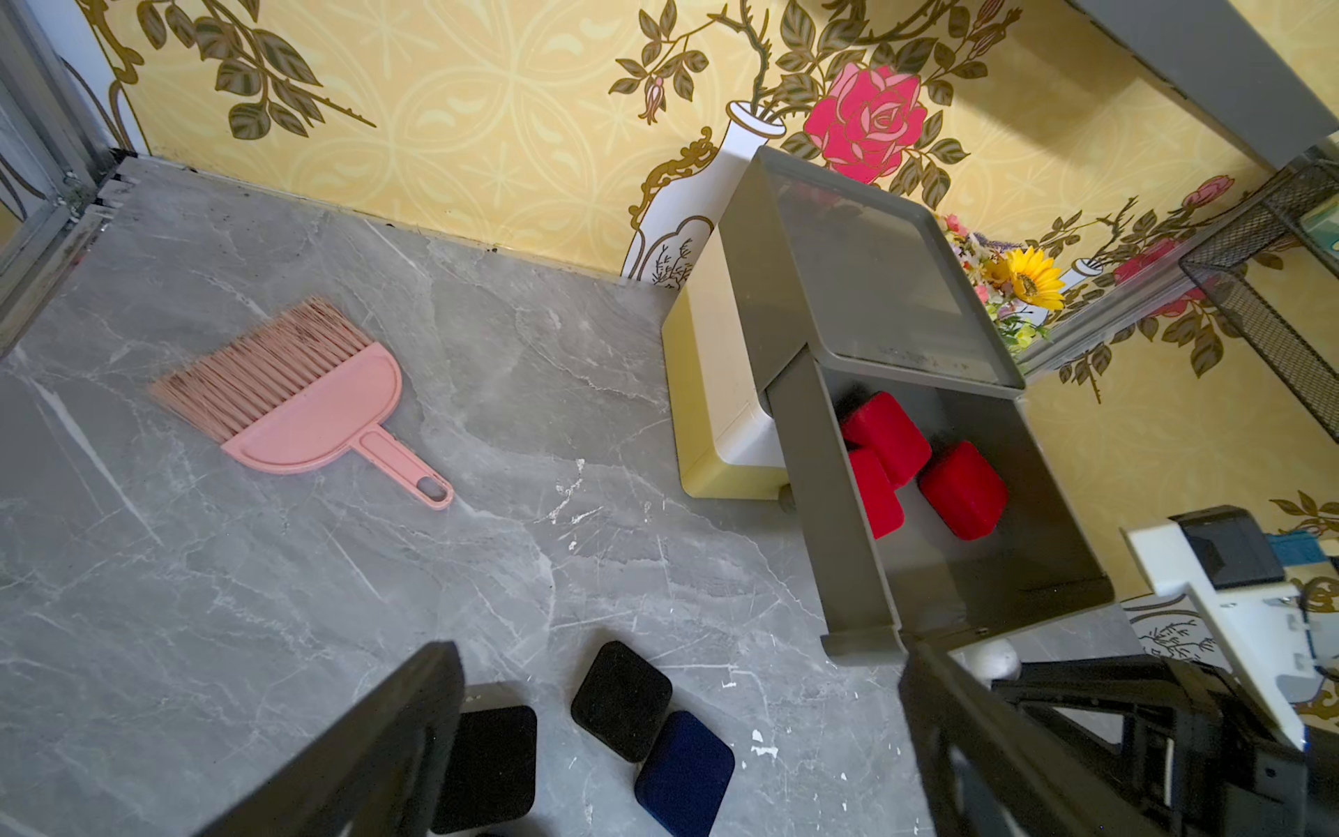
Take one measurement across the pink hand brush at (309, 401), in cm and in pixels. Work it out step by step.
Actual size ~ 19.2 cm
Opposite edges: (232, 343), (447, 505)
Apparent size = sqrt((447 - 232)**2 + (505 - 343)**2) = 269 px
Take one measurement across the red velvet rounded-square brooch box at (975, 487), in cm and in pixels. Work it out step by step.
Actual size ~ 5.3 cm
Opposite edges: (941, 515), (995, 471)
Apparent size = sqrt((995 - 941)**2 + (515 - 471)**2) = 70 px
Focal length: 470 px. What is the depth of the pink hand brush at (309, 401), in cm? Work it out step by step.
Depth = focal length * actual size / apparent size = 470 * 19.2 / 269 = 33.5 cm
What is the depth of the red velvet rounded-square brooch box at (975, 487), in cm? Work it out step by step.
Depth = focal length * actual size / apparent size = 470 * 5.3 / 70 = 35.6 cm
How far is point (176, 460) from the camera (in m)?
0.30
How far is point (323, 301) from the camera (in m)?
0.39
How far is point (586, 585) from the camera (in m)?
0.37
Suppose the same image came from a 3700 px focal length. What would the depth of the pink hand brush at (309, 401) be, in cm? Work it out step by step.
Depth = focal length * actual size / apparent size = 3700 * 19.2 / 269 = 264.1 cm
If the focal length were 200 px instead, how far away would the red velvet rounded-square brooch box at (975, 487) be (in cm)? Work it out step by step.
Depth = focal length * actual size / apparent size = 200 * 5.3 / 70 = 15.1 cm
